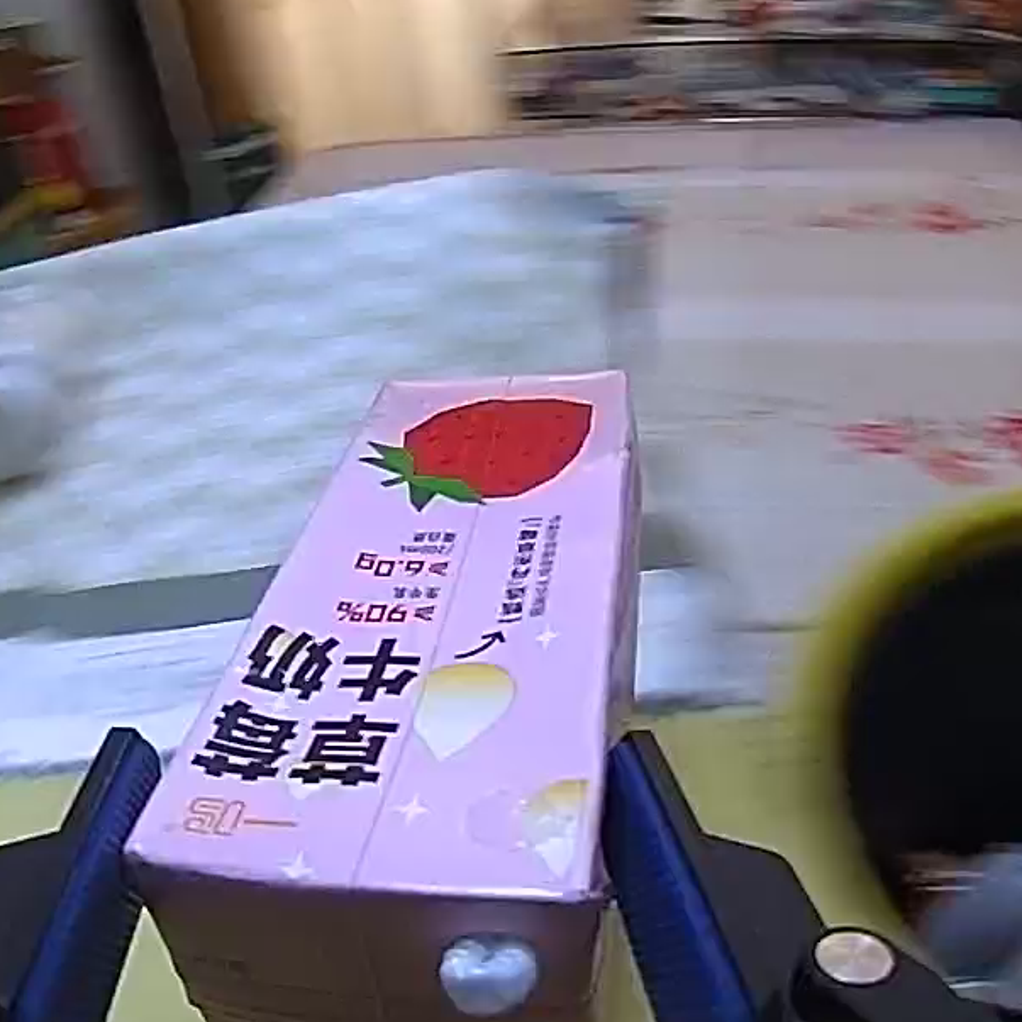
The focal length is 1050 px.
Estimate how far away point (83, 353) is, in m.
0.443
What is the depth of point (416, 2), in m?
2.628
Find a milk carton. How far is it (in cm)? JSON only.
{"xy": [439, 655], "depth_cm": 12.5}
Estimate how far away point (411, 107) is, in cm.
278.6
